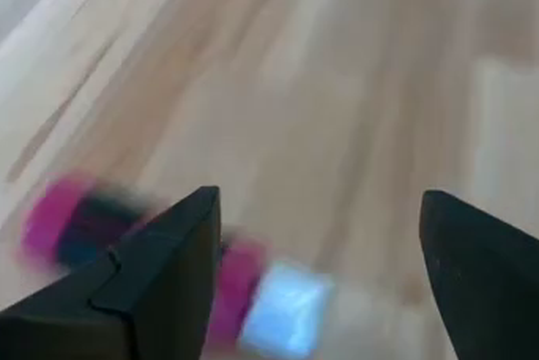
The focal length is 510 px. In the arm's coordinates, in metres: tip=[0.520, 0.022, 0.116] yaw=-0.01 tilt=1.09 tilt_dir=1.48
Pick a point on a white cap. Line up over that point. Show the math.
White cap: pixel (286, 308)
Spot straight below the gripper: (274, 346)
Gap right in the image ≈ 0.003 m
Gap up in the image ≈ 0.011 m
Image right, in the arm's axes = (cos(yaw), sin(yaw)) = (cos(-0.01), sin(-0.01)) = (1.000, -0.010)
Image up, in the arm's axes = (-sin(yaw), cos(yaw)) = (0.010, 1.000)
Move = gap right * image right + gap up * image up = 0.003 * (1.000, -0.010) + 0.011 * (0.010, 1.000) = (0.003, 0.011) m
Target = tip + move = (0.520, 0.022) + (0.003, 0.011) = (0.523, 0.033) m
Length of the move = sqrt(0.003^2 + 0.011^2) = 0.011 m
Lined up already (within 0.02 m)? 0.011 < 0.02, so yes
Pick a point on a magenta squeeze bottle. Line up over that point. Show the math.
Magenta squeeze bottle: pixel (92, 231)
Spot straight below the gripper: (274, 346)
Gap right in the image ≈ -0.064 m
Gap up in the image ≈ 0.031 m
Image right, in the arm's axes = (cos(yaw), sin(yaw)) = (cos(-0.01), sin(-0.01)) = (1.000, -0.010)
Image up, in the arm's axes = (-sin(yaw), cos(yaw)) = (0.010, 1.000)
Move = gap right * image right + gap up * image up = -0.064 * (1.000, -0.010) + 0.031 * (0.010, 1.000) = (-0.064, 0.032) m
Target = tip + move = (0.520, 0.022) + (-0.064, 0.032) = (0.456, 0.054) m
Length of the move = sqrt((-0.064)^2 + 0.032^2) = 0.072 m
Lined up already (within 0.02 m)? 0.072 >= 0.02, so no
